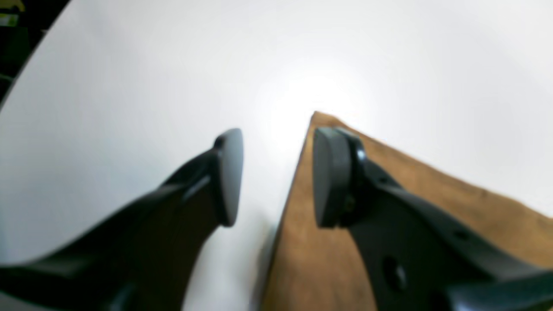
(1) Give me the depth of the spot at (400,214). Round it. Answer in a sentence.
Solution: The spot at (400,214) lies at roughly 3 inches from the camera.
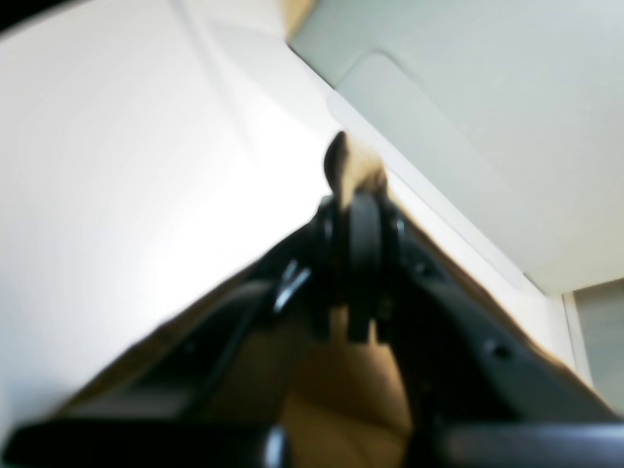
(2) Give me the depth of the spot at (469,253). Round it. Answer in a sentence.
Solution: The spot at (469,253) lies at roughly 24 inches from the camera.
